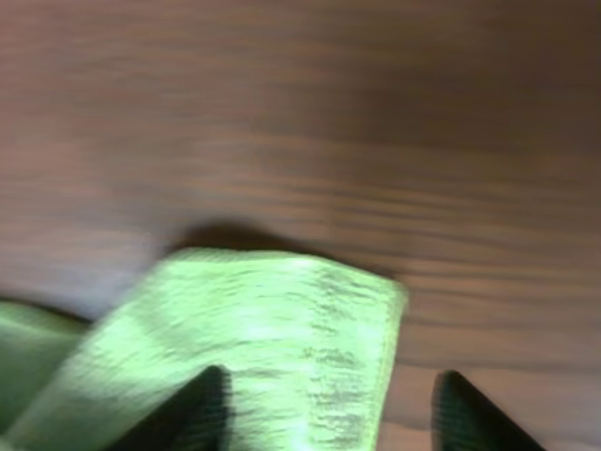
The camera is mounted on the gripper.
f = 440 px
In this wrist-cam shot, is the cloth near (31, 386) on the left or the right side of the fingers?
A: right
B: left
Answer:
B
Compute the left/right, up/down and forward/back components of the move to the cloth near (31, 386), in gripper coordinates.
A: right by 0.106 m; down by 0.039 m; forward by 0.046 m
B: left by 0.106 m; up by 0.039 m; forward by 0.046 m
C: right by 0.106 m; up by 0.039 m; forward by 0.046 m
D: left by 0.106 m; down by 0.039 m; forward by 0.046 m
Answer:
D
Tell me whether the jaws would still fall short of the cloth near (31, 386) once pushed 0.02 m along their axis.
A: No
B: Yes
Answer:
B
